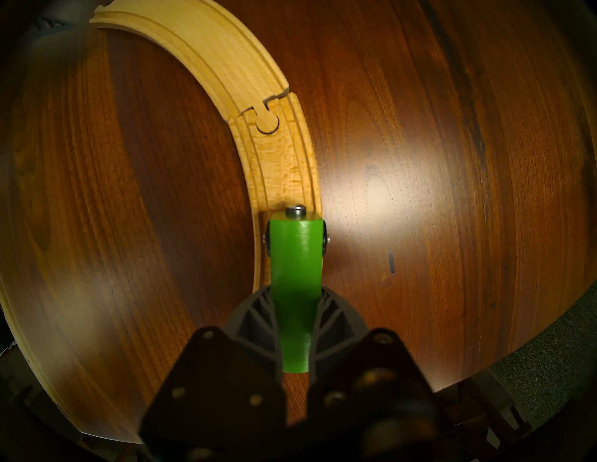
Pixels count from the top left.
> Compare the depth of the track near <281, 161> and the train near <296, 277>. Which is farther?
track
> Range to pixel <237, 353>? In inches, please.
2.6
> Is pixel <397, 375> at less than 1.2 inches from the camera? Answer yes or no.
No.
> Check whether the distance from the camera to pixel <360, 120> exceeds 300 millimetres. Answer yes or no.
No.
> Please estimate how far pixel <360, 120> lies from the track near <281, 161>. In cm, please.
5.4
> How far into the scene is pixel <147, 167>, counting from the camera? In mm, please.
132
